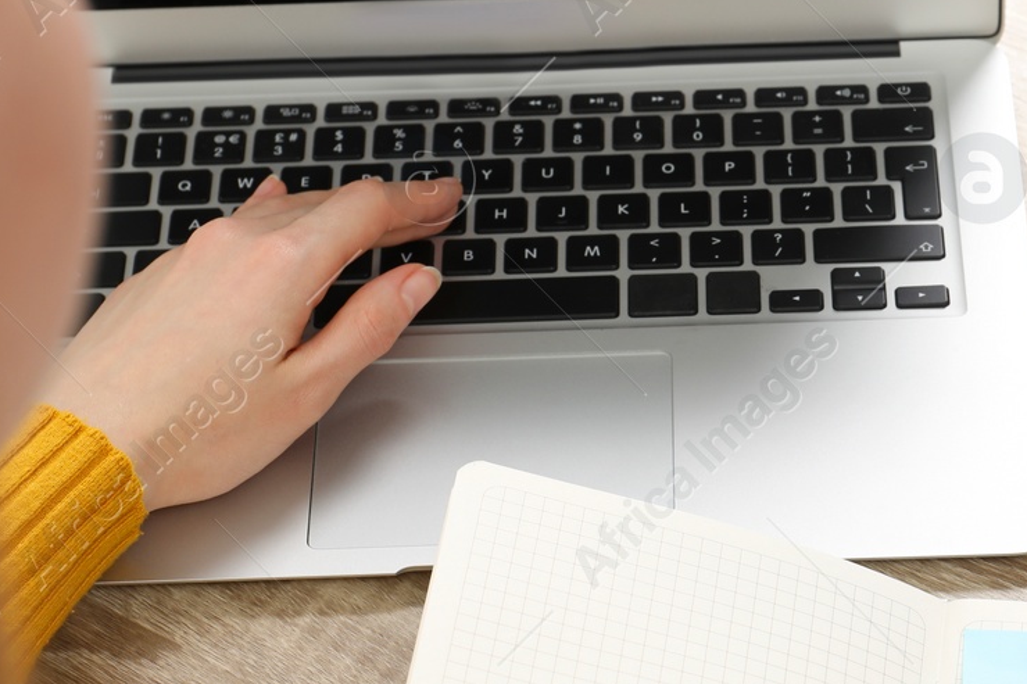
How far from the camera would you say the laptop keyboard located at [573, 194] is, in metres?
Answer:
0.738m or so.
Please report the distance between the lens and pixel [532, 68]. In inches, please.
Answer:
Pixel [532, 68] sits about 30.3in away.
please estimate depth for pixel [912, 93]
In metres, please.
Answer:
Roughly 0.756m from the viewpoint.
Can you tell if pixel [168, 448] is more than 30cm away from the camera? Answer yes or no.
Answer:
Yes
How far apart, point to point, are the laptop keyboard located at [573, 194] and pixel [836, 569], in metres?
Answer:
Approximately 0.163m.
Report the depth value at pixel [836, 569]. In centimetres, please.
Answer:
The camera is 65.5cm from pixel [836, 569].
